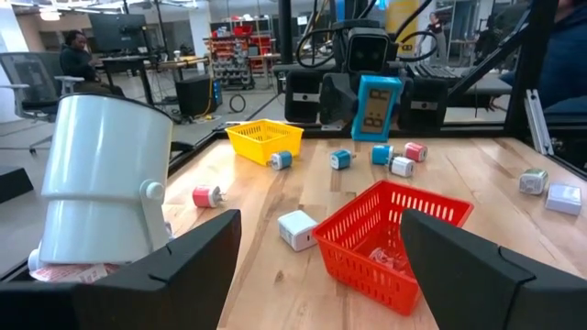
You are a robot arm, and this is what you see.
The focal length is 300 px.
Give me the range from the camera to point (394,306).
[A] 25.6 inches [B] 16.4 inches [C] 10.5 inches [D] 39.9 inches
C
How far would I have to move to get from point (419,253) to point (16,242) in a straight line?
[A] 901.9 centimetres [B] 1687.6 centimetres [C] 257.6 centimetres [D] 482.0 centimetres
C
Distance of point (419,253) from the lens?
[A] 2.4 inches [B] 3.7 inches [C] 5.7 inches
B
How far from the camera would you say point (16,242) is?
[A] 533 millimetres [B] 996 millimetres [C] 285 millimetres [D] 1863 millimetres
D
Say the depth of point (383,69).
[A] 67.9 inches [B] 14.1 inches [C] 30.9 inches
B
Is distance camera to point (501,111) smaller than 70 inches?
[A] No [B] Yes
B
